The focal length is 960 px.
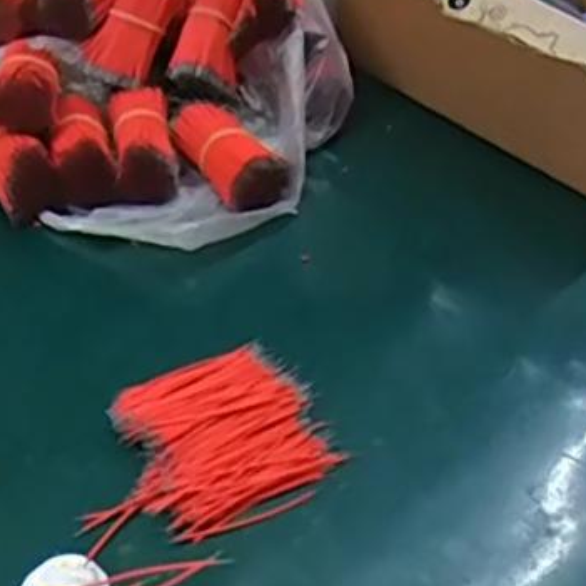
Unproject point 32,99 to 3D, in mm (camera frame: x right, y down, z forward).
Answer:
(-133, -99, 485)

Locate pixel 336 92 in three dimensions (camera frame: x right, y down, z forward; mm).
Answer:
(25, -117, 558)

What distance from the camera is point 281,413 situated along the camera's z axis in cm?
40.9

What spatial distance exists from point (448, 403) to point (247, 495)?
0.338ft

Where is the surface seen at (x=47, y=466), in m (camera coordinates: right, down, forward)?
(-0.100, 0.070, 0.399)

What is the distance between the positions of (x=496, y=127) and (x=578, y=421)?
20.1cm

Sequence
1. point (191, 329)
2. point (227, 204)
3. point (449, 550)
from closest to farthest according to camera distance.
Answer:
point (449, 550)
point (191, 329)
point (227, 204)

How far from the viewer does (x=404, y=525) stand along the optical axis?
386 millimetres

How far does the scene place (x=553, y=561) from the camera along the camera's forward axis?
1.234 feet

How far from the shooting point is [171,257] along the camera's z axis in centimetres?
49.2

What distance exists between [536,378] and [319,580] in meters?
0.142

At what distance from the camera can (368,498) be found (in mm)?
394

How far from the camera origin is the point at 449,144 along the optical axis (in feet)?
1.906

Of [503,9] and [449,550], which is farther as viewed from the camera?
[503,9]

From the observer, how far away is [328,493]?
39.5cm

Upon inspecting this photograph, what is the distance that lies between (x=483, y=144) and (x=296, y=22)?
0.134m

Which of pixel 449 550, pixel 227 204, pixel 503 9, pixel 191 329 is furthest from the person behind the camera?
pixel 503 9

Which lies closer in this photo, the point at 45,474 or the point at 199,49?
the point at 45,474

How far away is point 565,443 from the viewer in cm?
41.5

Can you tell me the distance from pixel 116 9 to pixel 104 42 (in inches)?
0.78

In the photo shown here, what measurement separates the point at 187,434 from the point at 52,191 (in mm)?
172

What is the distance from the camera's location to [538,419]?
0.425 metres
